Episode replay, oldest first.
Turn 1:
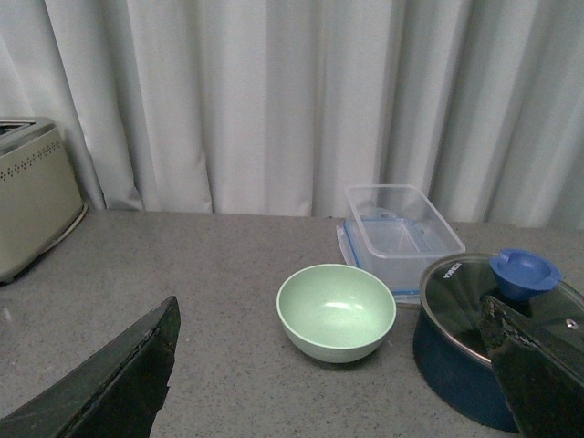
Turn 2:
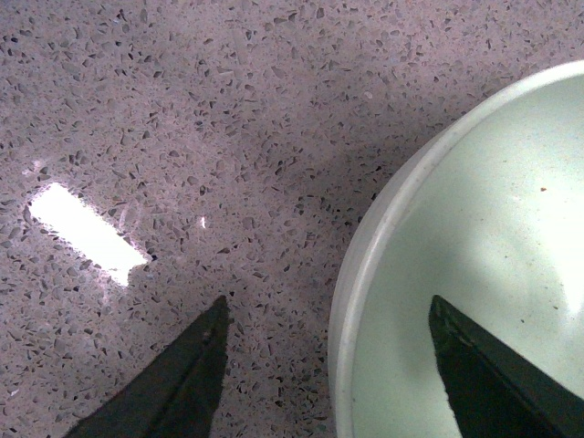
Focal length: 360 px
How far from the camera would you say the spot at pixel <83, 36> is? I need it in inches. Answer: 4.2
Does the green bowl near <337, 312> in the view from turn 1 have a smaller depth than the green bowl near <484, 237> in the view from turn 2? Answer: No.
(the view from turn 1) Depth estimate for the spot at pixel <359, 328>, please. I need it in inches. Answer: 17.6
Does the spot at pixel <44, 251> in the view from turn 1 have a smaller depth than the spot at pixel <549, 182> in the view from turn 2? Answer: No.
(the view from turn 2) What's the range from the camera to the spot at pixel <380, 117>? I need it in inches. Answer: 5.1
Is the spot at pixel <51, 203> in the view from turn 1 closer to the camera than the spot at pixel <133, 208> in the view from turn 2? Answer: No.
